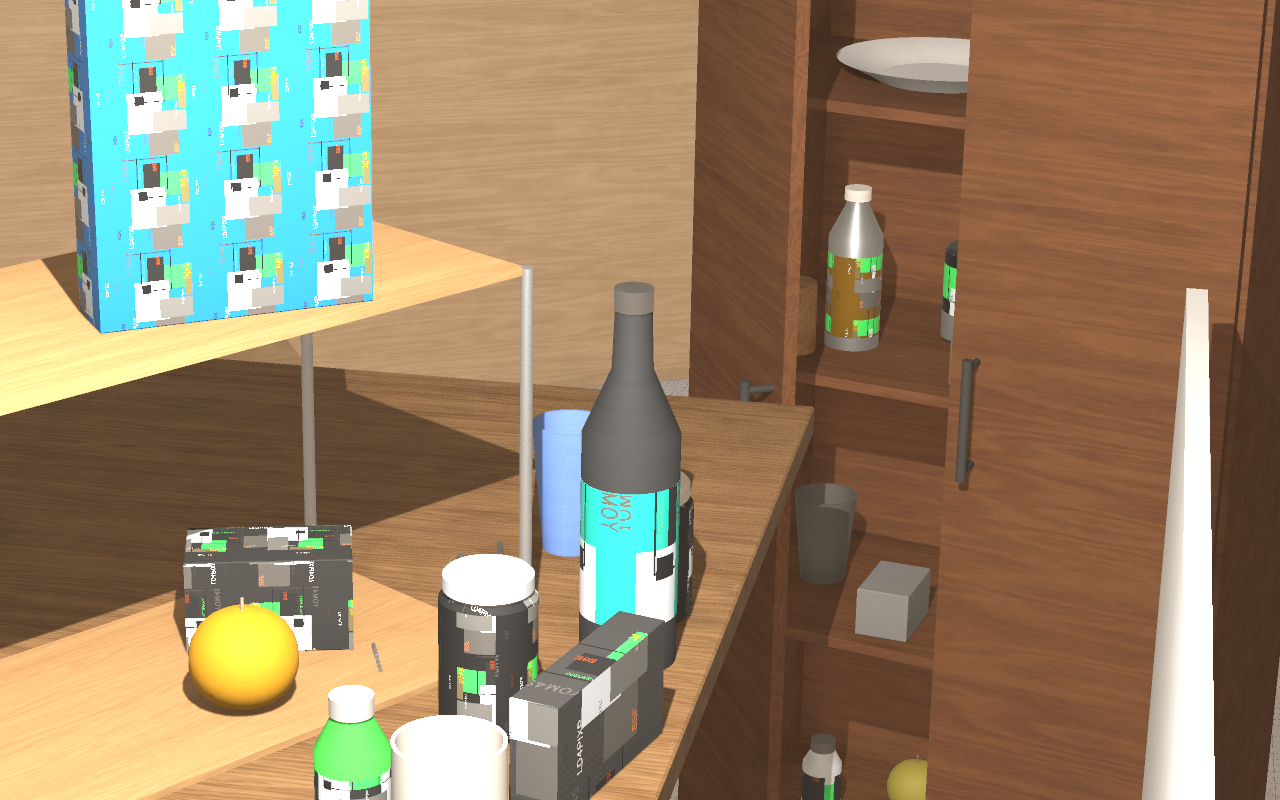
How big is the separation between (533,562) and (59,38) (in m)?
2.355

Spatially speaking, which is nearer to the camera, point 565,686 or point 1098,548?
point 565,686

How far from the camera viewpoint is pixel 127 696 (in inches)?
81.05

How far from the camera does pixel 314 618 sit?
6.998 ft

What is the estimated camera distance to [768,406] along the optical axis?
272.3cm

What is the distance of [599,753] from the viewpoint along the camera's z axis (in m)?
1.931

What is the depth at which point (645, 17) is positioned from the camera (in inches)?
185.31

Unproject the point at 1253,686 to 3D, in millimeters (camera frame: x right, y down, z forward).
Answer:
(691, 322, 3104)

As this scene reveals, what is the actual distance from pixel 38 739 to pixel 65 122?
8.577 feet

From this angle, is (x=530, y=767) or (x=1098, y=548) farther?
(x=1098, y=548)

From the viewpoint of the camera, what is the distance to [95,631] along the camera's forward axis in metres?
2.169

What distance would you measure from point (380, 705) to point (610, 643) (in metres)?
0.206

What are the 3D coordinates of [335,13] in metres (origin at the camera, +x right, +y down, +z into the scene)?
(-0.209, -0.265, 1.891)

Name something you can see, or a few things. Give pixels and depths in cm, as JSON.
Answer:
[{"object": "jar", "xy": [486, 635], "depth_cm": 197.1}, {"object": "bottle", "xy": [352, 749], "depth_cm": 178.5}]

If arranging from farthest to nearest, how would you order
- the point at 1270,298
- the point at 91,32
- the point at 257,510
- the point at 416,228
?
the point at 416,228, the point at 1270,298, the point at 257,510, the point at 91,32

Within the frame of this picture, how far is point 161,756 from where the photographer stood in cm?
196.7

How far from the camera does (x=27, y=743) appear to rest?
1982mm

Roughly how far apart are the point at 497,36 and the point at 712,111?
69.36 inches
